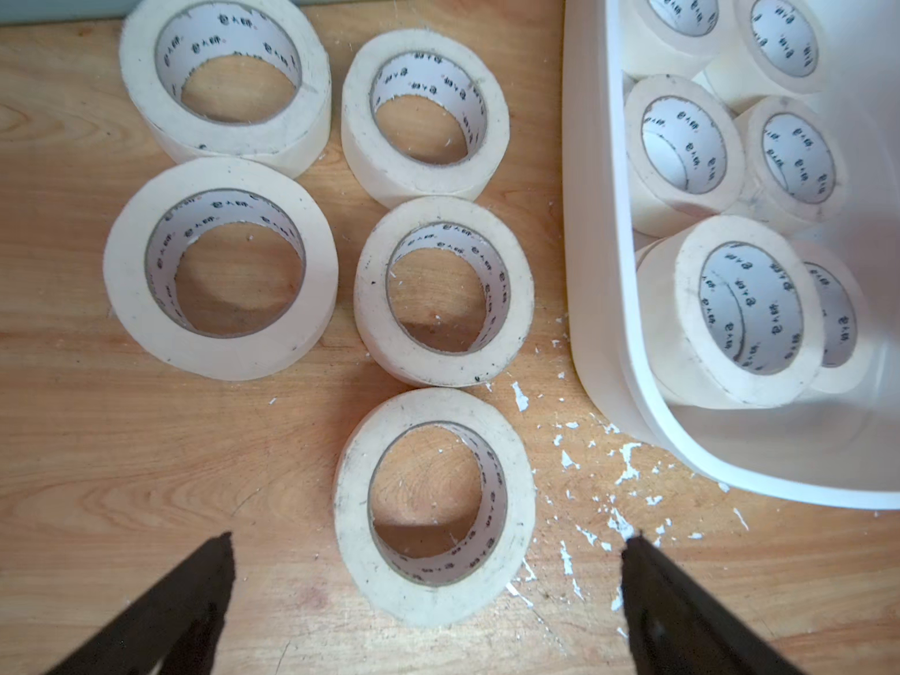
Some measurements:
For the jaws to reach the cream tape roll at 175,32, they need to travel 14.0 cm left, 13.3 cm up and 20.8 cm forward.
